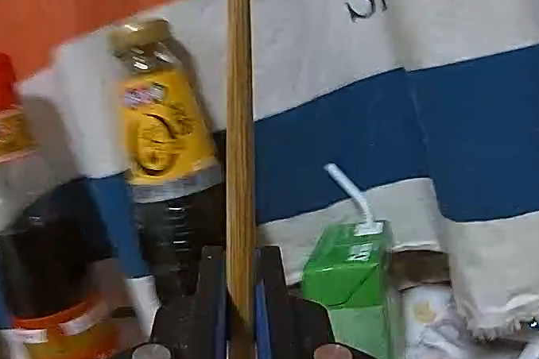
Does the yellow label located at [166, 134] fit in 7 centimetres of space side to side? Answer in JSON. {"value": true}
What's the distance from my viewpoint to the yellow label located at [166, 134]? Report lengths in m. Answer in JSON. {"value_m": 0.234}
